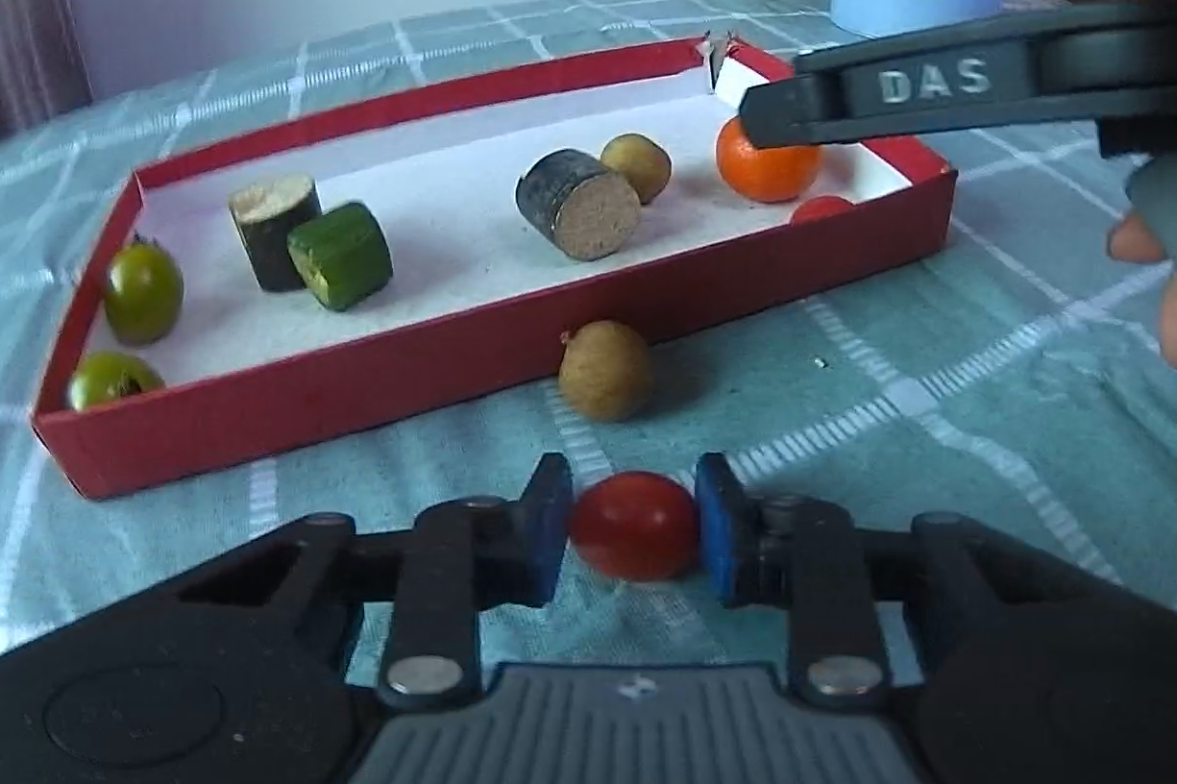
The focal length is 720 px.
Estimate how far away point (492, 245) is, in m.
0.271
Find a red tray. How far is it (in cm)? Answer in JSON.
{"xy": [502, 350], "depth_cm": 19.5}
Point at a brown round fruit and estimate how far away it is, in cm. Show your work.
Location: (606, 370)
Edges: (605, 321), (605, 422)
Apparent size = 422 − 321 = 101 px
True size ≈ 2.7 cm
Depth = focal length × true size ÷ apparent size = 720 × 2.7 ÷ 101 = 19.2 cm
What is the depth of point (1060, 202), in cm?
29.5
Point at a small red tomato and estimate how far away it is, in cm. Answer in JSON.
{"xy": [632, 524], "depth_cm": 13.4}
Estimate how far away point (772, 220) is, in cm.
28.2
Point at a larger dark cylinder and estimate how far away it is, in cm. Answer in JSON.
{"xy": [576, 204], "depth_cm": 24.3}
